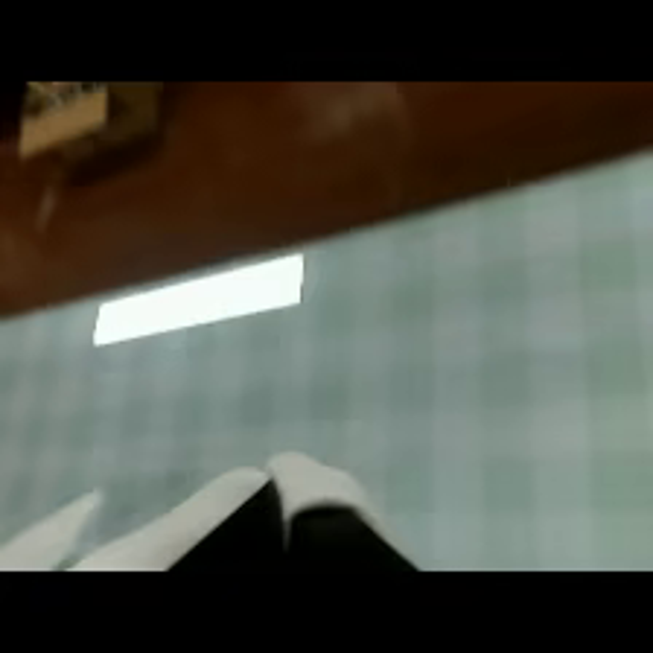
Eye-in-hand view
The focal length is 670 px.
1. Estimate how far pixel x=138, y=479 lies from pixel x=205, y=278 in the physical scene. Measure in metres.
The distance is about 0.227 m.
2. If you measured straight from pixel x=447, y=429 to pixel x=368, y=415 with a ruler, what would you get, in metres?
About 0.070 m.
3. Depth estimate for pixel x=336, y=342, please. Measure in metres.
Roughly 0.614 m.
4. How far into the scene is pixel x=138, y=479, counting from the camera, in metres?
Estimated at 0.678 m.
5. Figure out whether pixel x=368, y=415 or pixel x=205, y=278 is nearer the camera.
Should be pixel x=368, y=415.
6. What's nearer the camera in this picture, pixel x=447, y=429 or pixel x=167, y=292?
Should be pixel x=447, y=429.
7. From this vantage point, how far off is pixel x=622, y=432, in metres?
Maybe 0.470 m.
